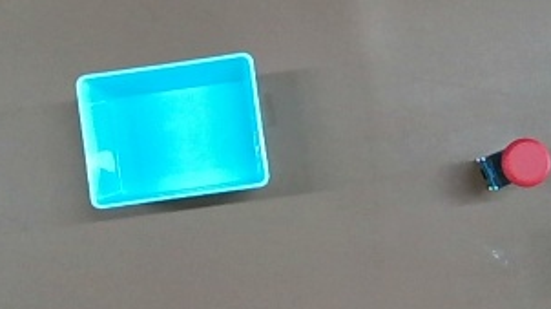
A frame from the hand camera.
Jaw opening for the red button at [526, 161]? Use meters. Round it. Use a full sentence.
The real-world width of the red button at [526, 161] is close to 0.04 meters.
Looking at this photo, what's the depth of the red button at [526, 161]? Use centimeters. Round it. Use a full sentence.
The red button at [526, 161] lies at roughly 55 centimeters from the camera.
